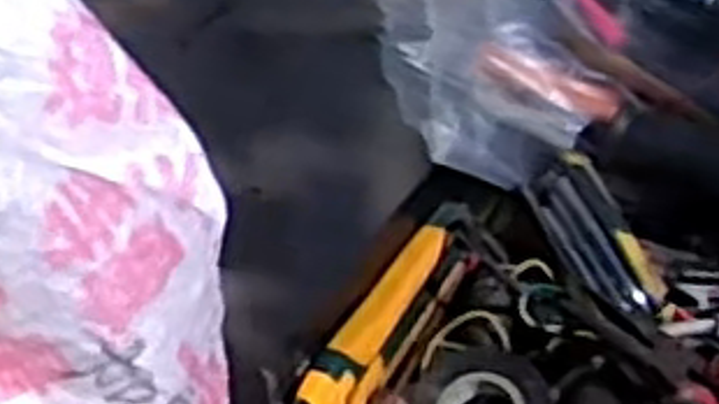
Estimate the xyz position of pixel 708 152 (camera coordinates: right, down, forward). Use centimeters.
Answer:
(17.3, -2.5, 71.3)

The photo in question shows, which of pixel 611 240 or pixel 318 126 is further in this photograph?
pixel 318 126

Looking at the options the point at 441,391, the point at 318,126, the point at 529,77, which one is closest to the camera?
the point at 441,391

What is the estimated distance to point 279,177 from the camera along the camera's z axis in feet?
5.79

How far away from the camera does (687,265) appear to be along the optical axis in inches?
26.89

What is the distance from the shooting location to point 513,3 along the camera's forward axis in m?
0.71

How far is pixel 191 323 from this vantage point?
572 mm

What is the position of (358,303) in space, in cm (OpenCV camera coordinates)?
(0.0, 4.4, 64.2)

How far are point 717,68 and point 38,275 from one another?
355 mm

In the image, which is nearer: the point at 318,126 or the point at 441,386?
the point at 441,386

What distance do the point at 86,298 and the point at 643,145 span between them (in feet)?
1.08

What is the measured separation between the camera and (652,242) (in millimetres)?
722

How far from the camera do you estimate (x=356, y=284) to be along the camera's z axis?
0.64m

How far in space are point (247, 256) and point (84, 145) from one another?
1.19 metres

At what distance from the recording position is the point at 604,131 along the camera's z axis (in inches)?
27.22

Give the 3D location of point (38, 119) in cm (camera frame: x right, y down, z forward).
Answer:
(-12.4, -3.2, 56.6)

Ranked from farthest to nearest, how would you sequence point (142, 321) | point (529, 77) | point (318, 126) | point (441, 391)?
1. point (318, 126)
2. point (529, 77)
3. point (441, 391)
4. point (142, 321)

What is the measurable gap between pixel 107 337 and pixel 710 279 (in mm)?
287

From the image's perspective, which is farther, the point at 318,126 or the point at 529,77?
the point at 318,126

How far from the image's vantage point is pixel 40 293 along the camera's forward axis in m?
0.53

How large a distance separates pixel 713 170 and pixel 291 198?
3.506 feet

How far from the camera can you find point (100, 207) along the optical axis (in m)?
0.52

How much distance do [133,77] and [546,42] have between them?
0.23m
